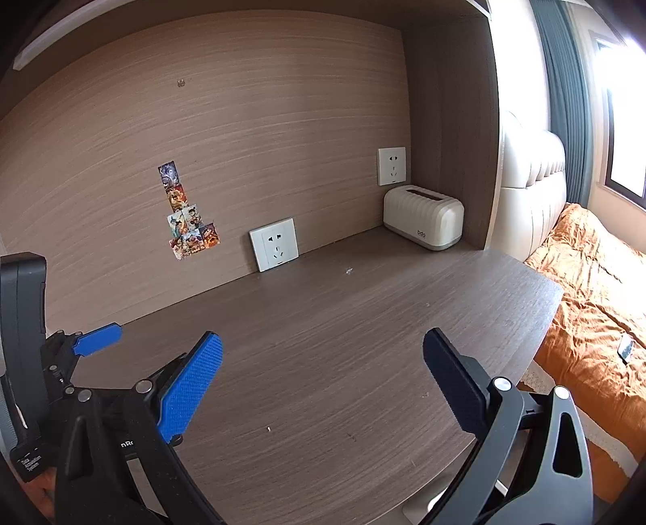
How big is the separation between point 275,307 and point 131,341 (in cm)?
27.5

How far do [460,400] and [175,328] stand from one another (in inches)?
16.01

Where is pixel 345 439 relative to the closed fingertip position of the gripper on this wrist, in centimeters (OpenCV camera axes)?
(2.2, 13.3, 6.9)

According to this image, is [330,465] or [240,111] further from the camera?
[240,111]

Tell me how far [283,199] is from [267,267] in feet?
0.428

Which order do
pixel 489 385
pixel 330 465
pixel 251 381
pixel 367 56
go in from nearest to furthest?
1. pixel 489 385
2. pixel 330 465
3. pixel 251 381
4. pixel 367 56

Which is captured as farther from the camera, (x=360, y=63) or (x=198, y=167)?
(x=360, y=63)

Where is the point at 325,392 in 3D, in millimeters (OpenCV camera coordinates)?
(4, 140, 249)

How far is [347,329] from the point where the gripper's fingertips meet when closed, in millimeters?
205

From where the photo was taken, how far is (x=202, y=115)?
29.3 cm

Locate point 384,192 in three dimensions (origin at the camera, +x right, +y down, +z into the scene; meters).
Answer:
(0.143, -0.167, 0.537)

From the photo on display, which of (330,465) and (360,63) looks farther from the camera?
(360,63)

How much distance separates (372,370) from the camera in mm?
266

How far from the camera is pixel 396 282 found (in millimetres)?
398

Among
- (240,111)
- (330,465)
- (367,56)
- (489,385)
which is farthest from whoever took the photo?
(367,56)

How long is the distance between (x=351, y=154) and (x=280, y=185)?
6.21 inches

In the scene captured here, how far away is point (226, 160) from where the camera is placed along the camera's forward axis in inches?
13.70

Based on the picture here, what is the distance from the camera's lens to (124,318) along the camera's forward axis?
355 millimetres

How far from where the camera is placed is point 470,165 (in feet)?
1.320

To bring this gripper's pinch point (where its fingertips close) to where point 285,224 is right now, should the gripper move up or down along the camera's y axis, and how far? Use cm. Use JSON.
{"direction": "up", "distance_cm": 11.1}

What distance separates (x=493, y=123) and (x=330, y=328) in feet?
1.498

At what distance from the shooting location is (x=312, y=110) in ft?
1.227

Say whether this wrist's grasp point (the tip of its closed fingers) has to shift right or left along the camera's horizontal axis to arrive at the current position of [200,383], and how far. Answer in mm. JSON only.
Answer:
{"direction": "left", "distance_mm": 51}

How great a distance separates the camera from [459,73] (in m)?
0.314

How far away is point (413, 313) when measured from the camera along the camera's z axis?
332mm

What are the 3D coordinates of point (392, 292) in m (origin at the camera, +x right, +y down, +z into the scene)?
(0.111, 0.042, 0.378)

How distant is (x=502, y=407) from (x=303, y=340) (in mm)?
280
